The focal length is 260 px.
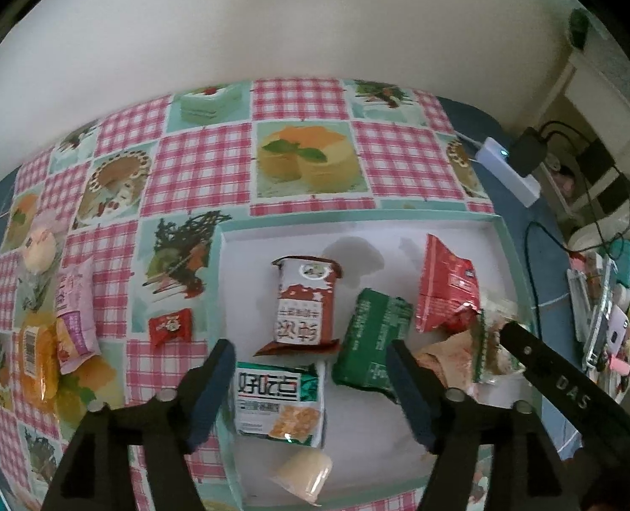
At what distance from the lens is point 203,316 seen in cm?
19.6

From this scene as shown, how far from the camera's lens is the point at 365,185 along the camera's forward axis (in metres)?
0.263

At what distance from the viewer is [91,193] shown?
0.776ft

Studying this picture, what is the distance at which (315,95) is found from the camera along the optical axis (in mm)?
306

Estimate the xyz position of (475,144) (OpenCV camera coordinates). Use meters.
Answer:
(0.246, -0.176, 0.320)

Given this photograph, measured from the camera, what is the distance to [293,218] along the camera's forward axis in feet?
0.689

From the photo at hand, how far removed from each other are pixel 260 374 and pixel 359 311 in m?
0.081

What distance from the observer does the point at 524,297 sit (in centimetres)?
20.2

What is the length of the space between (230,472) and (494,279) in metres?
0.301

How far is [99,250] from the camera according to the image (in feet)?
0.686

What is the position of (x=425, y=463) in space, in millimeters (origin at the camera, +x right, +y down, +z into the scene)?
(98, 176, 154)

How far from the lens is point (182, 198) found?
23.9 cm

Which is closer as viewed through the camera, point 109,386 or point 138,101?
point 109,386

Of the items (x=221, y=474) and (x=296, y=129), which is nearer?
(x=221, y=474)

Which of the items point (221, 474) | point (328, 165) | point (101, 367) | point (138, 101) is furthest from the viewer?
point (138, 101)

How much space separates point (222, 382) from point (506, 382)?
262 mm

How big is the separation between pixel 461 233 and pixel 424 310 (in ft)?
0.421

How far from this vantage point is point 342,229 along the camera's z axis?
0.758 ft

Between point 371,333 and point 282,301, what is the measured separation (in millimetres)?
67

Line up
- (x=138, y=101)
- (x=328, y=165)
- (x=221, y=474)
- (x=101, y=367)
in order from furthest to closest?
(x=138, y=101) → (x=328, y=165) → (x=101, y=367) → (x=221, y=474)

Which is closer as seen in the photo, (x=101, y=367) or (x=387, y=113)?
(x=101, y=367)

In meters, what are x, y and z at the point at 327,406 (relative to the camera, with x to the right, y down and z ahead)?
(0.010, 0.114, 0.173)

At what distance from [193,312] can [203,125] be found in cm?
23.2
